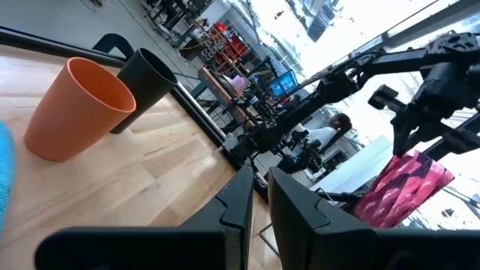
[request] Would an on-camera flash light the orange cup seen at <87, 102> more strongly than the mid-sized black plastic cup seen at <145, 74>?
[a] no [b] yes
[reply] b
[request] Moving the mid-sized black plastic cup seen at <145, 74> and the orange cup seen at <87, 102> only sideways so that one eclipses the other as seen from the camera, which does the eclipsing, the orange cup seen at <87, 102> or the mid-sized black plastic cup seen at <145, 74>?
[a] the mid-sized black plastic cup [b] the orange cup
[reply] b
[request] To centre the mid-sized black plastic cup seen at <145, 74> in a zoomed-in view, which direction should the image itself be dragged, left or right?
[a] right [b] left
[reply] a
[request] In a top-bottom mirrored copy of this photo, which side shows the orange cup seen at <87, 102>, left or right?
[a] left [b] right
[reply] a
